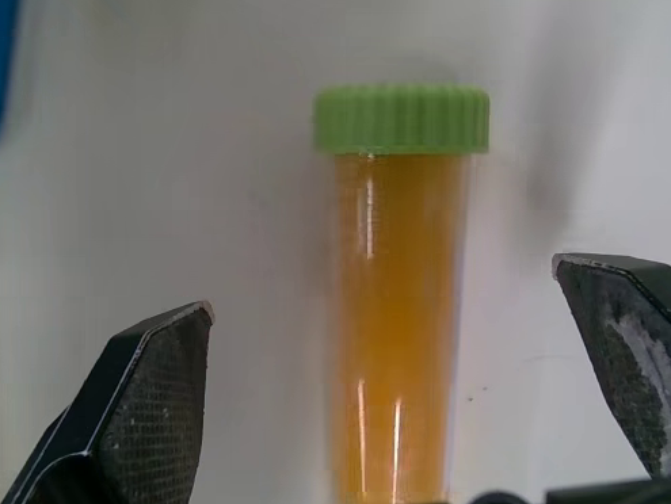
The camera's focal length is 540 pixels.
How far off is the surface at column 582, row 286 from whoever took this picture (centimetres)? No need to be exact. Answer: 9 cm
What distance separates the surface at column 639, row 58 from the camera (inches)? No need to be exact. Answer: 5 in
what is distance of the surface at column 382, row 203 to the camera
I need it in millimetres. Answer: 109 mm
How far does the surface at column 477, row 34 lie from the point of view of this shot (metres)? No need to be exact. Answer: 0.12 m
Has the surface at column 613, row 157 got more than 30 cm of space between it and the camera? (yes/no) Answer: No
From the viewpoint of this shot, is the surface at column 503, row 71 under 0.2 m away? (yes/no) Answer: Yes
